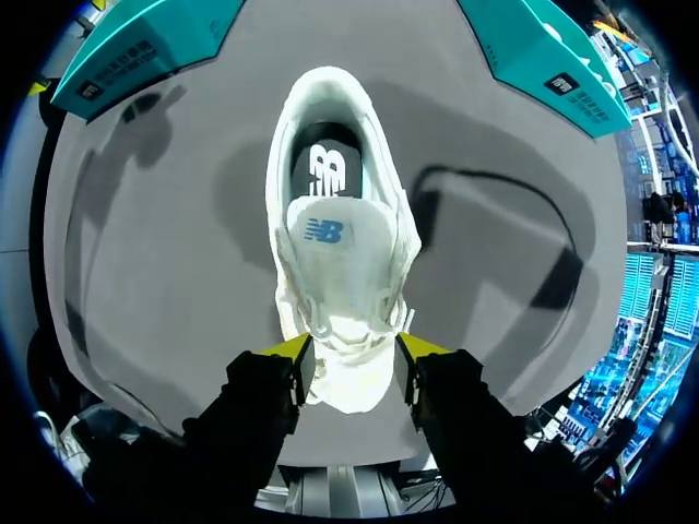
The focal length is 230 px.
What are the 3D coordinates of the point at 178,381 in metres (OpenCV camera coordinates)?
(-0.244, 0.181, 0.213)

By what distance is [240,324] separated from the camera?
221mm

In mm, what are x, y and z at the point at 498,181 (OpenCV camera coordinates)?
(181, -88, 242)

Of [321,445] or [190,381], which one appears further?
[321,445]

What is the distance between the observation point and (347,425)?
0.793 feet

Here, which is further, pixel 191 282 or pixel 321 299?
pixel 191 282

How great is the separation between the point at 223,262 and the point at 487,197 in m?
0.309

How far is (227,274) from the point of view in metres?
0.217

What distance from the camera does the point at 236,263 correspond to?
21.7 centimetres

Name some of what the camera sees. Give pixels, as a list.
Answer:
- tongue (329,234)

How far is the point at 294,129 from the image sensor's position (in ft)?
0.450

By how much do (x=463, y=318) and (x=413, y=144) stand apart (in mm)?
208

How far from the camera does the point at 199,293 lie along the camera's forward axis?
0.701 feet

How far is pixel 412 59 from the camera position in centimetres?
22.1

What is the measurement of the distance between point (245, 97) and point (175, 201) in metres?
0.145

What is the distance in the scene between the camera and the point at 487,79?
0.762ft

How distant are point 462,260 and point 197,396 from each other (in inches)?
15.37

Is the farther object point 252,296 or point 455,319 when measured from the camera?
point 455,319
